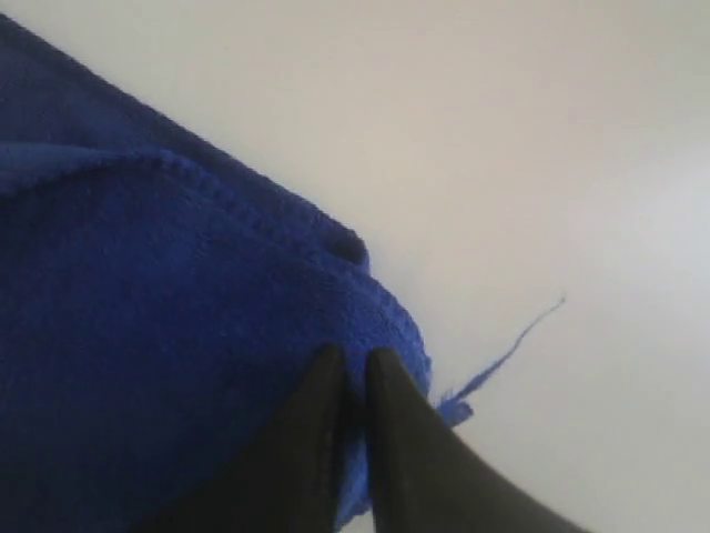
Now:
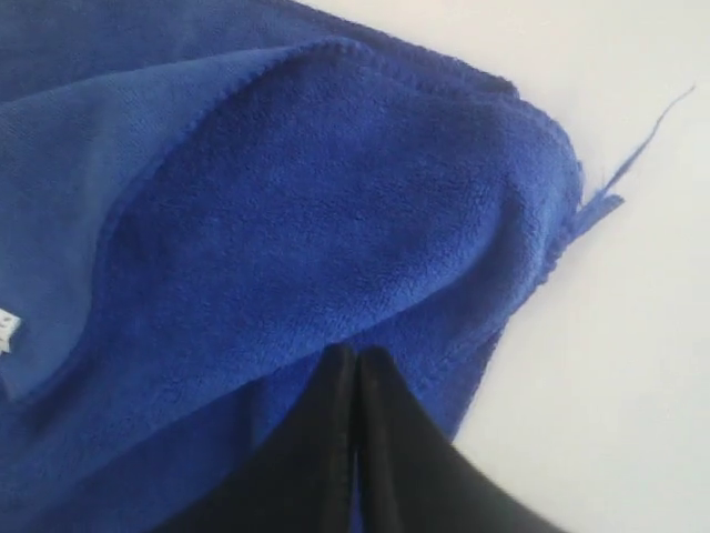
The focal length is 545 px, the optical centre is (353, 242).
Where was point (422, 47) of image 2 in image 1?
[267, 178]
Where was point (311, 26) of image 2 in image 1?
[130, 122]
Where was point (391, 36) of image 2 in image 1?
[232, 157]
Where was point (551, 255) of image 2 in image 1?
hidden
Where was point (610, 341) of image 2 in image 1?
out of view
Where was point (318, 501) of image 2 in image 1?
on the gripper
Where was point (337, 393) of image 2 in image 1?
on the gripper
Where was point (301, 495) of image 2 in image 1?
on the gripper
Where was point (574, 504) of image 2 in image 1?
out of view
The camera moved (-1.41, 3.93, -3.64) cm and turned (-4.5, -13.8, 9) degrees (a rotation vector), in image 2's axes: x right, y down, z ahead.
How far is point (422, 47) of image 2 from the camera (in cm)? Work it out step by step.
Match in image 1: (267, 178)
Lens distortion: small
Corrected for the turn = (267, 178) rotated by (4.5, 13.8, -9) degrees = (386, 139)
Shift in y = 139 - 47 = 92 px
Pixels from centre = 139 - 242 = -103 px
Depth = (focal length · move down - pixels from centre · move ahead) / shift = (545 · 3.93 - (-103) · (-3.64)) / 92 = (2141.85 - 374.92) / 92 = 1766.93 / 92 = 19.2 cm
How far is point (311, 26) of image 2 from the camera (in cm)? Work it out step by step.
Match in image 1: (130, 122)
Lens distortion: small
Corrected for the turn = (130, 122) rotated by (4.5, 13.8, -9) degrees = (251, 111)
Shift in y = 111 - 26 = 85 px
Pixels from centre = 111 - 242 = -131 px
Depth = (focal length · move down - pixels from centre · move ahead) / shift = (545 · 3.93 - (-131) · (-3.64)) / 85 = (2141.85 - 476.84) / 85 = 1665.01 / 85 = 19.6 cm
